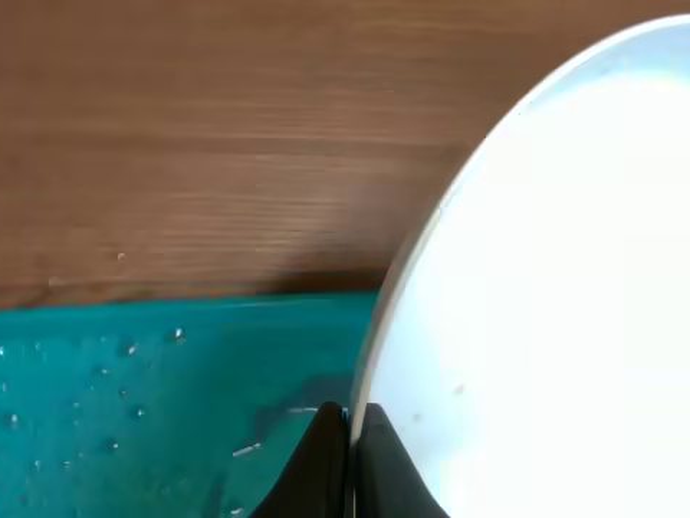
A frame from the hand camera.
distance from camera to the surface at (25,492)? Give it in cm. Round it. Roughly 24 centimetres.
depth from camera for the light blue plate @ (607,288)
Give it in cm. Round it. Roughly 12 centimetres.
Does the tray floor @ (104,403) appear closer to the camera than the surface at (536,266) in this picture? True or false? False.
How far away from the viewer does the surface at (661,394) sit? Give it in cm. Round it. Roughly 14 centimetres.
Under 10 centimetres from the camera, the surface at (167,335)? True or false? False.
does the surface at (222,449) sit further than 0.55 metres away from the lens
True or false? False.
